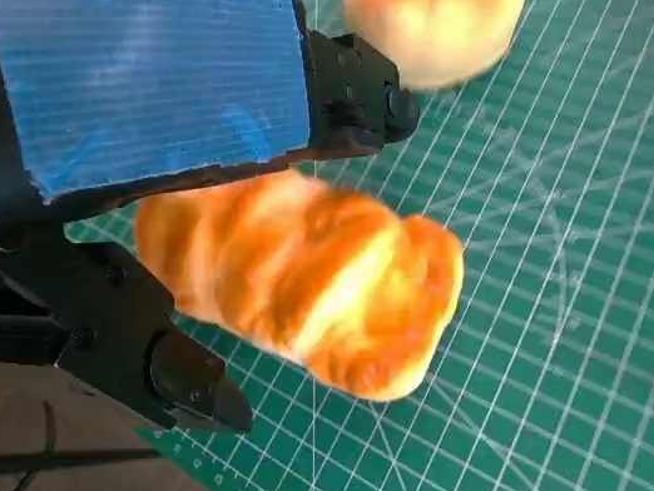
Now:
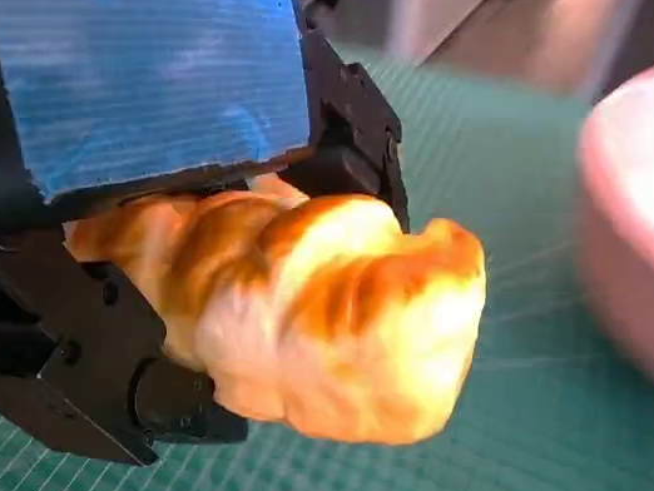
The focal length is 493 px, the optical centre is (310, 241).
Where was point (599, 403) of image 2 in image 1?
out of view
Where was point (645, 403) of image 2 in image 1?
out of view
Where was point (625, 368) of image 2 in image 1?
out of view
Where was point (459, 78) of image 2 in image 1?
out of view
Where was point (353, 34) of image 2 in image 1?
out of view
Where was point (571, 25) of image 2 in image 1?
out of view
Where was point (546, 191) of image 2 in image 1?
out of view
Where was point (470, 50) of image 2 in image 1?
out of view
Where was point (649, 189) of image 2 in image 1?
out of view
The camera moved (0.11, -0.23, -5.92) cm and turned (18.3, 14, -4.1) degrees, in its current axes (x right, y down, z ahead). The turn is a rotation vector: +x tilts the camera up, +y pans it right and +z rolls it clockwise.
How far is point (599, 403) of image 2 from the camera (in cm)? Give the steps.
In image 1: out of view, so can't triangulate
Depth ≈ 22.2 cm
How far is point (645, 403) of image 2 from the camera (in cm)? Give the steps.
In image 1: out of view, so can't triangulate
Depth ≈ 22.1 cm
